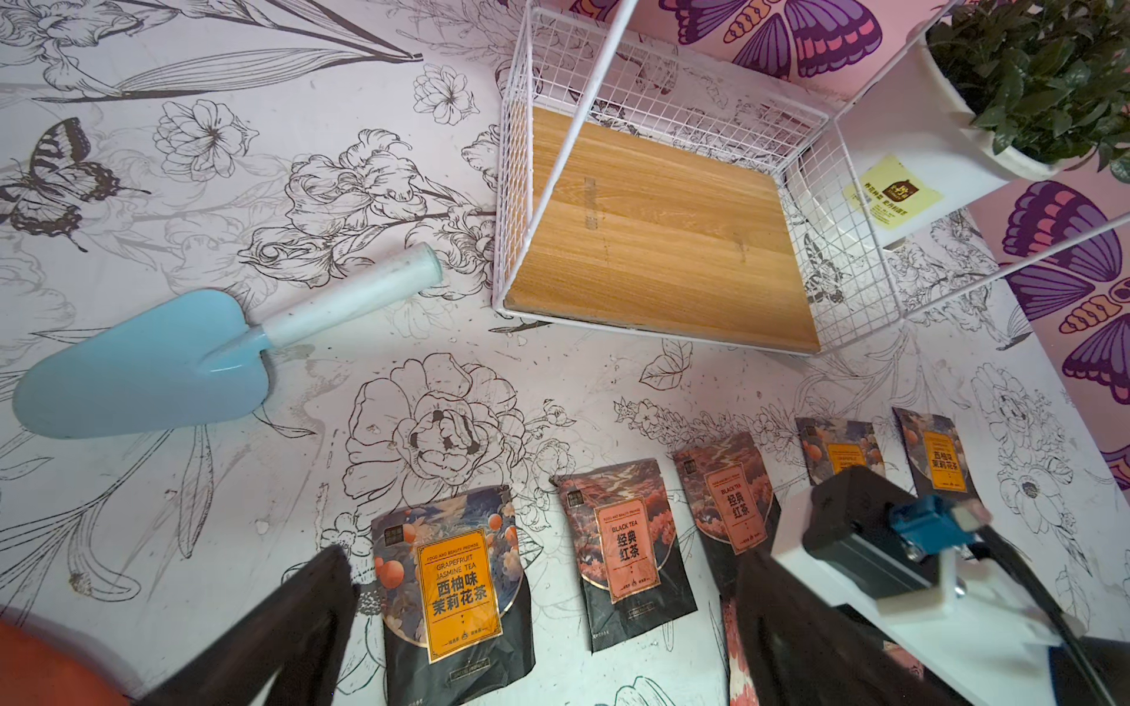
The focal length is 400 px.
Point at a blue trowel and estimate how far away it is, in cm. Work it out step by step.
Location: (170, 371)
Opposite edges: (217, 290), (243, 415)
Apparent span = √((243 − 217)² + (415 − 290)²) = 128 px
Actual span ≈ 6.9 cm
Distance = focal length × actual span ÷ apparent span = 400 × 6.9 ÷ 128 = 21.6 cm
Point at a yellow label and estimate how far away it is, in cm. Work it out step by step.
Location: (461, 606)
Opposite edges: (423, 602), (493, 589)
Apparent span = √((493 − 423)² + (602 − 589)²) = 71 px
Actual span ≈ 3.6 cm
Distance = focal length × actual span ÷ apparent span = 400 × 3.6 ÷ 71 = 20.3 cm
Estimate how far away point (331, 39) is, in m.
0.320
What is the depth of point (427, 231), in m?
0.286
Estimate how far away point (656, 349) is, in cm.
30.9
